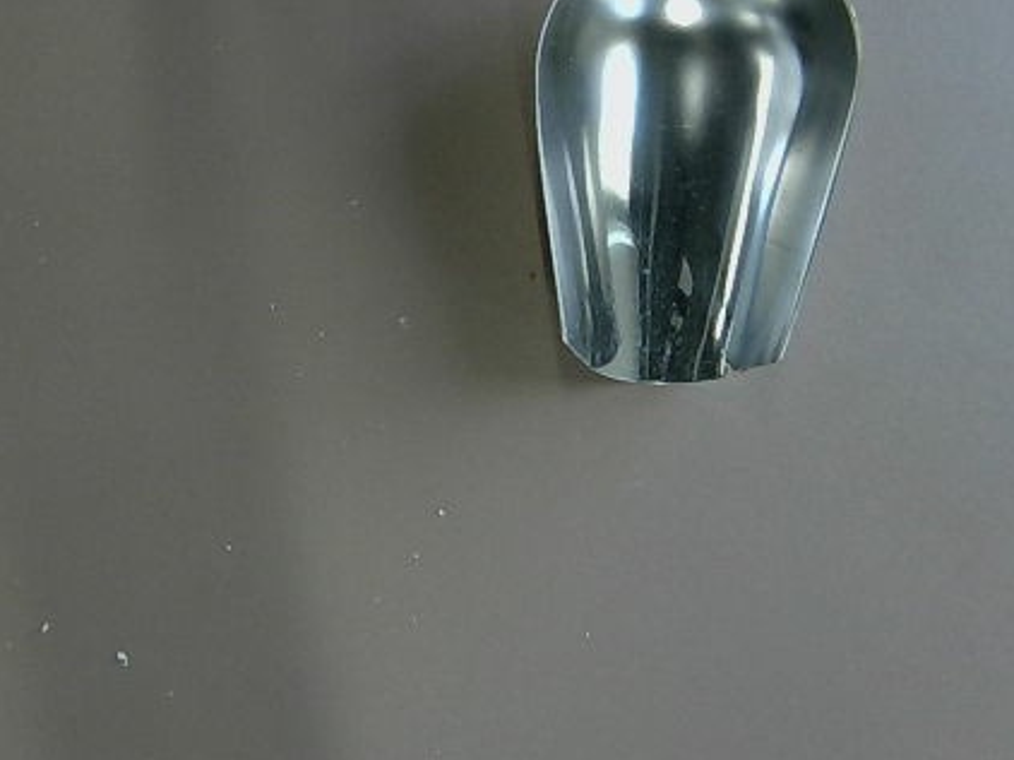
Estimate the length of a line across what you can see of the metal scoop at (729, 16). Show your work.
Actual size: about 9.0 cm
Opposite edges: (549, 16), (854, 16)
Size in the image = 854 - 549 = 305 px
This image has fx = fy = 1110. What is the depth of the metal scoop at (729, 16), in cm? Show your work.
Depth = focal length * actual size / size in the image = 1110 * 9.0 / 305 = 32.8 cm
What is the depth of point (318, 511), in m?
0.366
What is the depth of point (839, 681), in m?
0.363
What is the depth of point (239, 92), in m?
0.374
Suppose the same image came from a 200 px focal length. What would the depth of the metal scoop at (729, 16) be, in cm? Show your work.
Depth = focal length * actual size / size in the image = 200 * 9.0 / 305 = 5.9 cm
